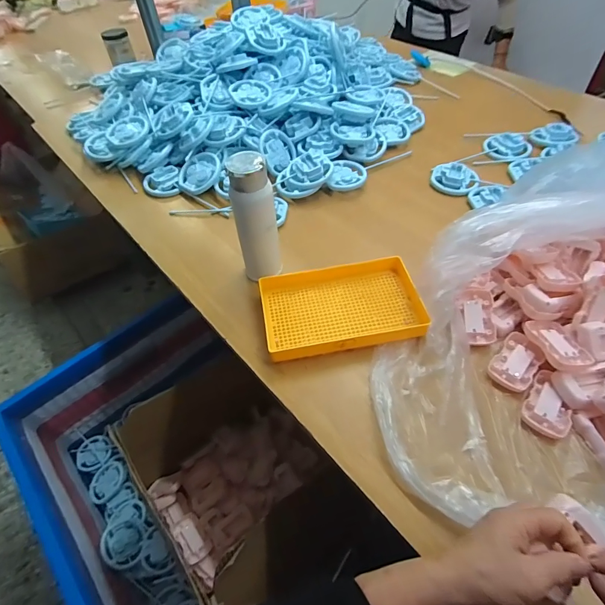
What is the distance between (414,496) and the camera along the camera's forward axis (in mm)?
448

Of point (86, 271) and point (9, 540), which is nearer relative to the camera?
point (9, 540)

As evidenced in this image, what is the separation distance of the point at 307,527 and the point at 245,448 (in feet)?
1.158

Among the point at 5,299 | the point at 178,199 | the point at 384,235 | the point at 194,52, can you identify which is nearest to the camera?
the point at 384,235

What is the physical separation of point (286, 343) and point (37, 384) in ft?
2.569

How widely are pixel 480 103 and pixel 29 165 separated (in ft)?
7.158

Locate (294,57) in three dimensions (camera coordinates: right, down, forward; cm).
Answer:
(-2.0, -64.8, 99.0)

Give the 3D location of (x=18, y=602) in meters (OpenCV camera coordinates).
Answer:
(-0.803, 0.849, 1.061)

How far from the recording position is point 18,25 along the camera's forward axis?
6.206 feet

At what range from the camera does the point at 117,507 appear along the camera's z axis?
40.17 inches

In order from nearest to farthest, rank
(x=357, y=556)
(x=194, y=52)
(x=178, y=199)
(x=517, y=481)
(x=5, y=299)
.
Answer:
(x=517, y=481)
(x=357, y=556)
(x=178, y=199)
(x=194, y=52)
(x=5, y=299)

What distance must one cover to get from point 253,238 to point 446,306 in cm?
31.4

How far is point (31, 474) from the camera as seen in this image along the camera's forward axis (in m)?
0.846

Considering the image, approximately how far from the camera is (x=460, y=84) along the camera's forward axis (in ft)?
4.013

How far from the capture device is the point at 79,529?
0.844 meters

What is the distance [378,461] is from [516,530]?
17.6cm

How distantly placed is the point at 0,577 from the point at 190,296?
1.166 metres

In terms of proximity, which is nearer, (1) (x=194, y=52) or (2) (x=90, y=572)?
(2) (x=90, y=572)

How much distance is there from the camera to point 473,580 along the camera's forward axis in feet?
1.005

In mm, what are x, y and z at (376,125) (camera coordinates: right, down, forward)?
(190, -455, 964)

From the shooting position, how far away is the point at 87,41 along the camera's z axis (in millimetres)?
2059

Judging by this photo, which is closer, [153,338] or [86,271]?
[153,338]

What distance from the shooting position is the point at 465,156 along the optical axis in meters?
0.963
